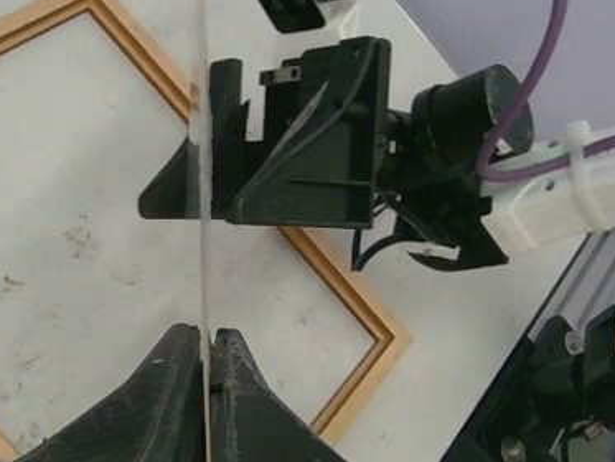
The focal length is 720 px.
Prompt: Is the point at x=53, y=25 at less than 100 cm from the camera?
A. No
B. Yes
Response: B. Yes

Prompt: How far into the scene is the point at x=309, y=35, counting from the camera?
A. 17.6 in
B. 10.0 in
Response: A. 17.6 in

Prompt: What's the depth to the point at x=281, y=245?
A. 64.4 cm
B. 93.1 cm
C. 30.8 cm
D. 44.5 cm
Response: A. 64.4 cm

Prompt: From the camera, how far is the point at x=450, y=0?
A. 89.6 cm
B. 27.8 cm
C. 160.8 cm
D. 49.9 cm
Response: A. 89.6 cm

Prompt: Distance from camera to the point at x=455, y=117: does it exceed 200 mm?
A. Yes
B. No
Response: A. Yes

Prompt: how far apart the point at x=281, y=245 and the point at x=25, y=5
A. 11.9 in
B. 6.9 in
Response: A. 11.9 in

